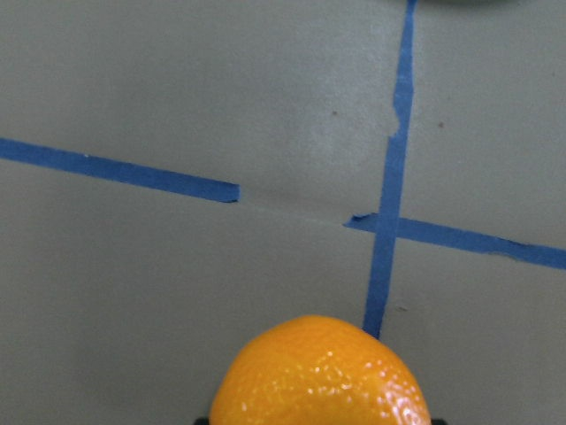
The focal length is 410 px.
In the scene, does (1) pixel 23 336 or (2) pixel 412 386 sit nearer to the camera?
(2) pixel 412 386

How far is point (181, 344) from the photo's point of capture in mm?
180

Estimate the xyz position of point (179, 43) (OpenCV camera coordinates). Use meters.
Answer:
(-0.054, -0.087, 0.212)

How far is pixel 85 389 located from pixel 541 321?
0.682ft

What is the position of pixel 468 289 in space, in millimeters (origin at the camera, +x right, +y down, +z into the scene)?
(87, 37, 193)

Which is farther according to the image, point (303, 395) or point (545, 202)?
point (545, 202)

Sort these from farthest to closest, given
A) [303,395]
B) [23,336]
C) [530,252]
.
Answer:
[530,252] → [23,336] → [303,395]

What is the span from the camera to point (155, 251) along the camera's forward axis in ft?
0.62

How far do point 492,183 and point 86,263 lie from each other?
19.8 cm

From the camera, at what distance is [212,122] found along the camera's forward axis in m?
0.20

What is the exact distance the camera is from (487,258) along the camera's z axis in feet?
0.64

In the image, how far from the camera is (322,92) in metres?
0.21

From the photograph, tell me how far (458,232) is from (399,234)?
1.15 inches

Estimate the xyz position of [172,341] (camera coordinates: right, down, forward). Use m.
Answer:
(-0.049, 0.057, 0.180)

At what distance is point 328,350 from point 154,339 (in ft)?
0.27

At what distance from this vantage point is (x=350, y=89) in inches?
8.34

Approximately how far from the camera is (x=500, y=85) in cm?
21.8

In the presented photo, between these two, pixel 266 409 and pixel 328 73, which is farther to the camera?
pixel 328 73

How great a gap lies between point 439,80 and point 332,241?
105 mm

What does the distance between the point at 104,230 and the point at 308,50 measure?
0.14m

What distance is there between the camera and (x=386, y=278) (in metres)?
0.19

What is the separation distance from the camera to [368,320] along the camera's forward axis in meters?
0.19

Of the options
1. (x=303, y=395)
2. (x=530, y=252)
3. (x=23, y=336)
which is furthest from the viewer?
(x=530, y=252)
